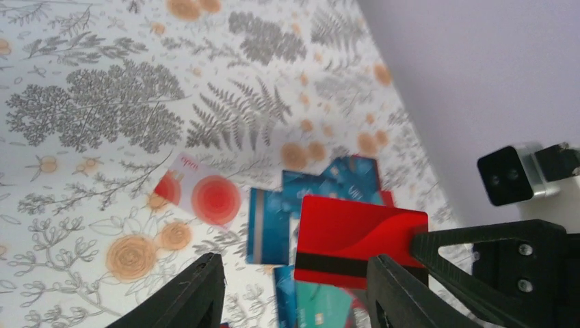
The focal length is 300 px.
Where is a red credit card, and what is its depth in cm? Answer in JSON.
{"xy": [353, 231], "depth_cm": 19.2}
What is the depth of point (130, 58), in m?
0.319
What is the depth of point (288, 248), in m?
0.343
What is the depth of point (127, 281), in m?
0.253
